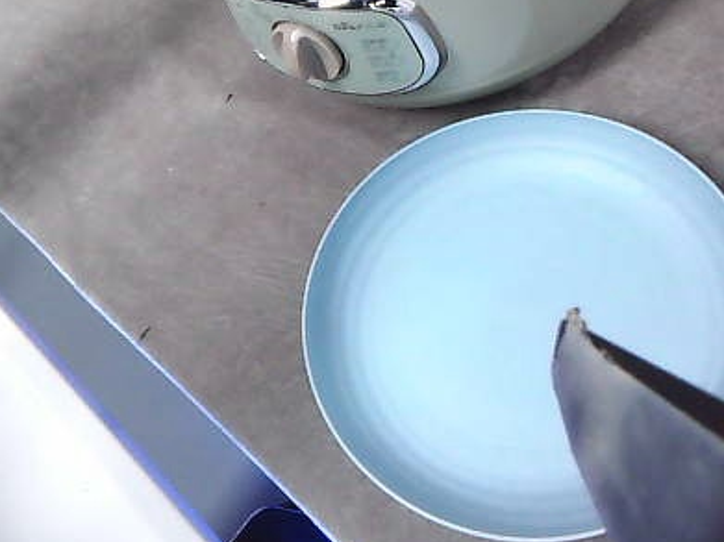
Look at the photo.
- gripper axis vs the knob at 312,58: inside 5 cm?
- Yes.
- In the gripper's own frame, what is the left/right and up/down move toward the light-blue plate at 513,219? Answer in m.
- It's 0.123 m right and 0.095 m down.
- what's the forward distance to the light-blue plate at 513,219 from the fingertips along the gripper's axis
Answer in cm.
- Something like 26.2 cm.
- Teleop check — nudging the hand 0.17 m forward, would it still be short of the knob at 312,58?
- Yes.
